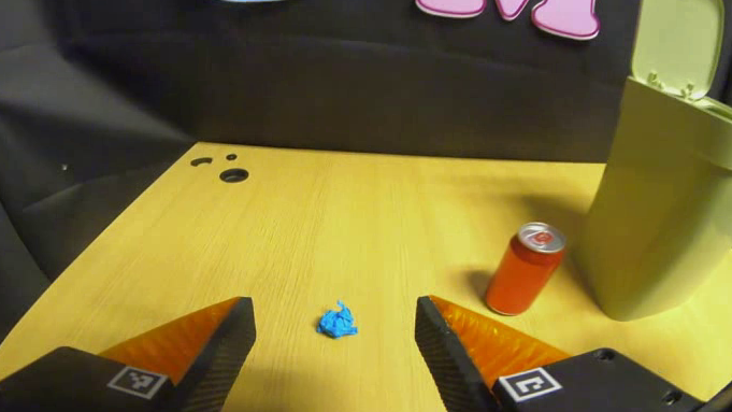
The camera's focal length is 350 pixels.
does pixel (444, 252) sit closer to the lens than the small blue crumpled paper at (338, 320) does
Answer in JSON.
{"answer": false}
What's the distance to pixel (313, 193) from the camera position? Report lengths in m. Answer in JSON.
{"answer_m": 0.549}
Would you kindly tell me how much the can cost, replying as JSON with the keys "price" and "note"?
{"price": null, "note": "The price can't be told from the photo."}
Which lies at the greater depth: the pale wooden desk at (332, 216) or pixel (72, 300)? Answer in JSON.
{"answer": "pale wooden desk at (332, 216)"}
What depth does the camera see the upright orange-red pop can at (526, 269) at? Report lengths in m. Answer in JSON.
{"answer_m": 0.326}
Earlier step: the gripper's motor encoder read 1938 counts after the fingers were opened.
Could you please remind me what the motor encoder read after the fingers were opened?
1938 counts
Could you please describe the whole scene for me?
A light wooden table stands in front of a dark backdrop, with the two orange-and-black fingers of a gripper reaching in from the bottom. On the table are a small crumpled blue item, a red can and, at the right, a pale bin with its lid open. Parts of some pink shapes show at the top of the backdrop.
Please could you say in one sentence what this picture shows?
It shows a gripper's view of a wooden table holding a crumpled blue item, a red can and a pale bin with an open lid.
